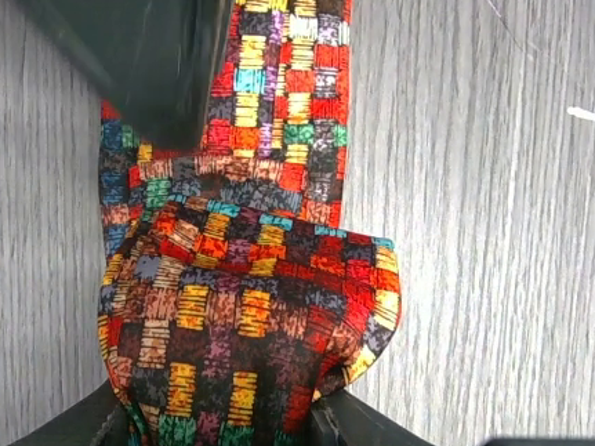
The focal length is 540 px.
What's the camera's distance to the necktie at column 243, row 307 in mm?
100 mm
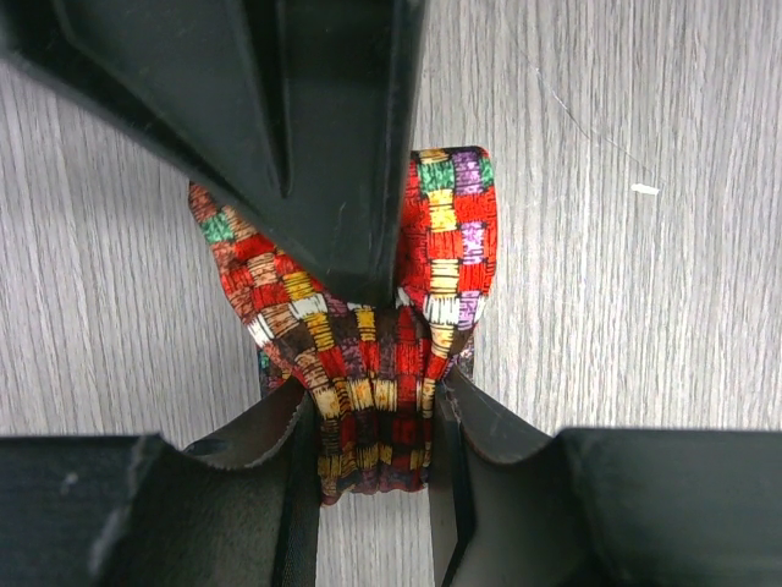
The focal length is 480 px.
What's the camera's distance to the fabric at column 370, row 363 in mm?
110 mm
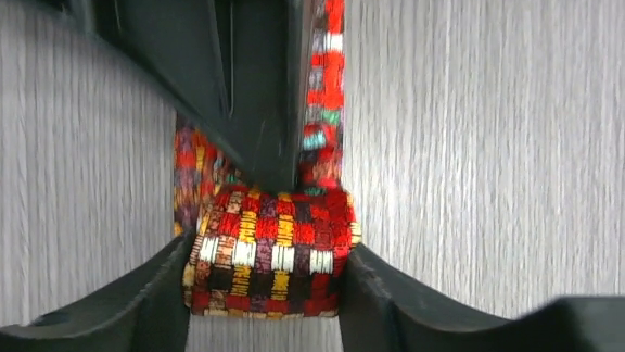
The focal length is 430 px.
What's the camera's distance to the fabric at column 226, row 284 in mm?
121 mm
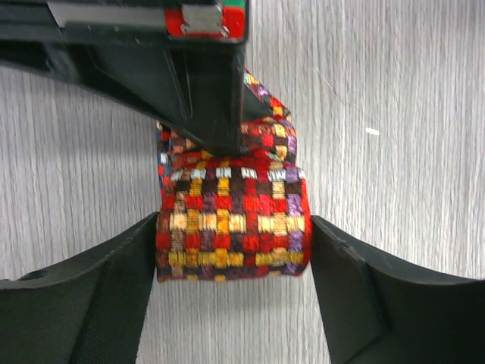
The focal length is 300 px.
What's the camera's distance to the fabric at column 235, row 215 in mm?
124 mm
